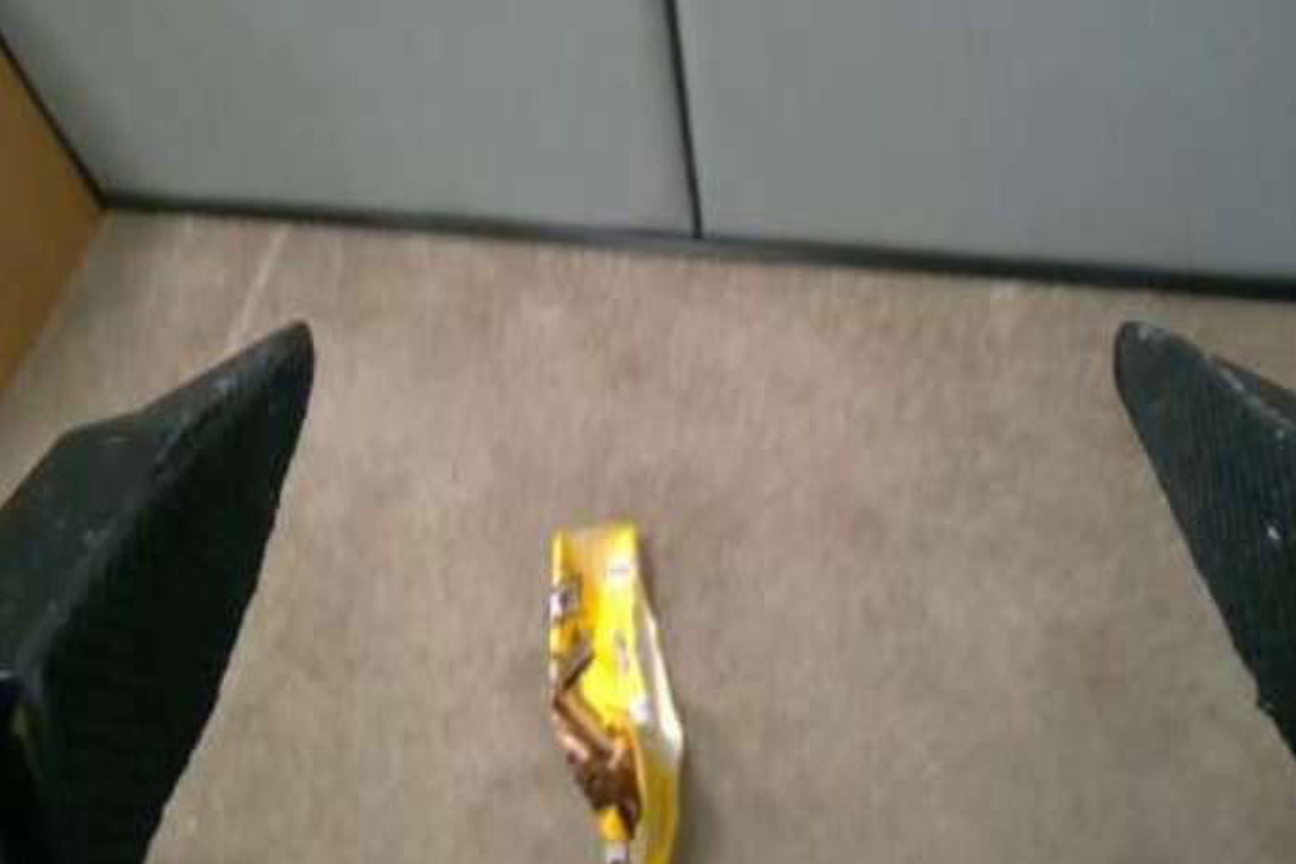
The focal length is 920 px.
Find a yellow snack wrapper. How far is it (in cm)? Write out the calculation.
Position in the image: (620, 731)
Opposite edges: (562, 744), (676, 719)
Size in pixels = sqrt((676 - 562)^2 + (744 - 719)^2) = 117 px
Physical size ≈ 6.8 cm
Distance = focal length * physical size / size in pixels = 920 * 6.8 / 117 = 53.5 cm
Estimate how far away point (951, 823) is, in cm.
48.9
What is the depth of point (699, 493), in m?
0.61
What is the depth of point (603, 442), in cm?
64.1
